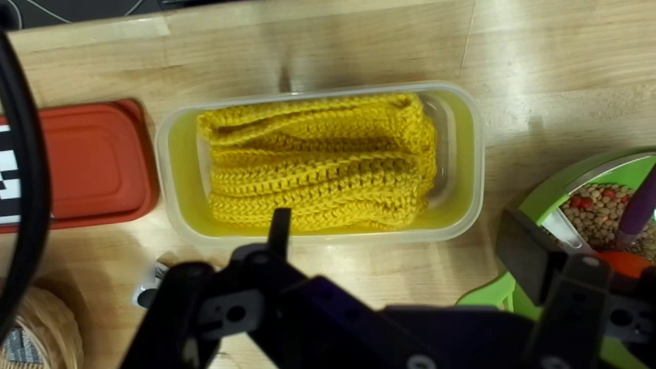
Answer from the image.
Quick check: the yellow knitted cloth wider than 4.3 centimeters?
yes
I want to know how far the yellow knitted cloth is from the camera. Answer in a sentence.
The range from the camera to the yellow knitted cloth is 26.6 centimeters.
how big is the yellow knitted cloth lengthwise
Answer in a sentence.
The longest measurement of the yellow knitted cloth is around 18.4 centimeters.
